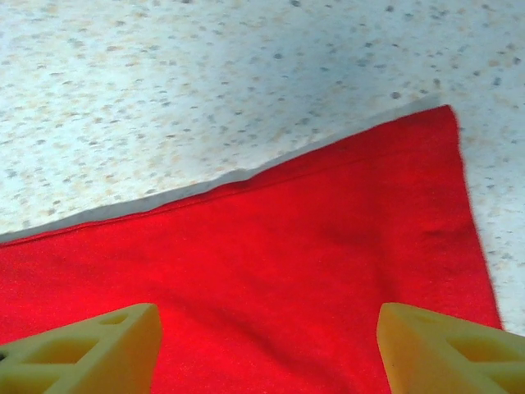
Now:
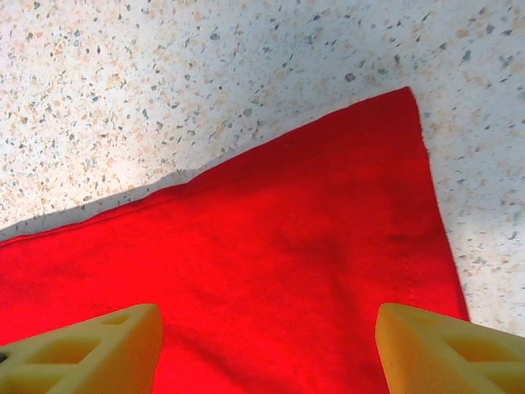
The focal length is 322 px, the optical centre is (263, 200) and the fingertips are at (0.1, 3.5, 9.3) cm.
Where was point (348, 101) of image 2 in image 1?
[395, 115]
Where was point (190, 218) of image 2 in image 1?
[248, 211]
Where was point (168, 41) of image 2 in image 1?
[236, 58]
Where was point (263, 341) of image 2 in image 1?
[310, 325]
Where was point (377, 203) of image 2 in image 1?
[417, 203]
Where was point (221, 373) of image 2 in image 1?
[267, 354]
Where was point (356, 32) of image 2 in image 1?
[402, 58]
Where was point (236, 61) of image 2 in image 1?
[296, 78]
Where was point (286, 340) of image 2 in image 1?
[332, 324]
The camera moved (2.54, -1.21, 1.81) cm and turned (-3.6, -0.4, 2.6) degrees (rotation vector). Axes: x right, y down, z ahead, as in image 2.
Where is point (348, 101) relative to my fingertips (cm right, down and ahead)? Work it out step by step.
In image 1: (395, 115)
Lens distortion: small
Without the rotation = (395, 115) rotated by (3.6, 0.4, -2.6) degrees = (396, 87)
Disparity in x = 396 - 348 = 48 px
Pixels from centre = 396 - 263 = 133 px
Depth = (focal length · move right - pixels from centre · move ahead) / disparity = (322 · 2.54 - 133 · 1.81) / 48 = (817.88 - 240.73) / 48 = 577.15 / 48 = 12.0 cm
Right of the camera = (x - centre x) · depth / focal length = (348 - 263) · 12.0 / 322 = 3.2 cm
Down from the camera = (y - centre y) · depth / focal length = (101 - 200) · 12.0 / 322 = -3.7 cm
From the fingertips = (right, down, depth) - fingertips = (3.2, -3.7, 12.0) - (0.1, 3.5, 9.3) = (3.1, -7.2, 2.7) cm
Would the fingertips close on that exact spot? no
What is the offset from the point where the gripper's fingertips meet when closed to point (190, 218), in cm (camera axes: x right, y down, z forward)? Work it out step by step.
In image 1: (248, 211)
Lens distortion: small
Without the rotation = (248, 211) rotated by (3.6, 0.4, -2.6) degrees = (250, 191)
Disparity in x = 250 - 190 = 60 px
Pixels from centre = 250 - 263 = -13 px
Depth = (focal length · move right - pixels from centre · move ahead) / disparity = (322 · 2.54 - (-13) · 1.81) / 60 = (817.88 - (-23.53)) / 60 = 841.41 / 60 = 14.0 cm
Right of the camera = (x - centre x) · depth / focal length = (190 - 263) · 14.0 / 322 = -3.2 cm
Down from the camera = (y - centre y) · depth / focal length = (218 - 200) · 14.0 / 322 = 0.8 cm
From the fingertips = (right, down, depth) - fingertips = (-3.2, 0.8, 14.0) - (0.1, 3.5, 9.3) = (-3.3, -2.7, 4.7) cm
Would the fingertips close on that exact spot? no
